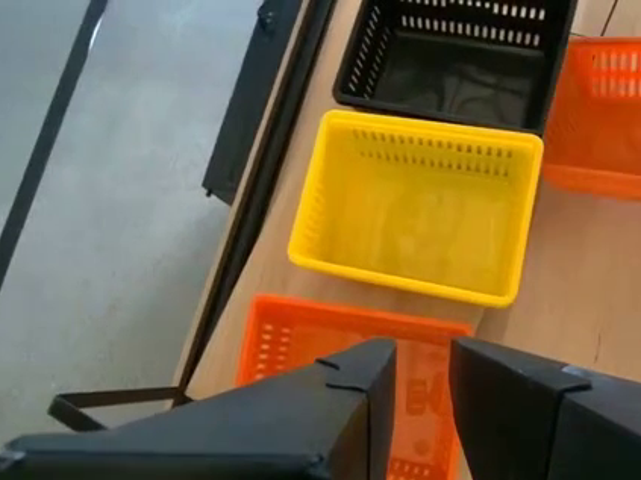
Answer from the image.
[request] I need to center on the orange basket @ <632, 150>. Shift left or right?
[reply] right
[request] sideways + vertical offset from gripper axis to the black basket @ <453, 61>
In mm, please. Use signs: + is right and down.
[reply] (+57, -90)
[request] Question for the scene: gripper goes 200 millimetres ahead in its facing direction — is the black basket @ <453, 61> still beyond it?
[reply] Yes
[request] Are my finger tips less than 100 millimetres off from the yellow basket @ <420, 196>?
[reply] No
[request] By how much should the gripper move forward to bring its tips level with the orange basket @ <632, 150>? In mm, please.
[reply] 322
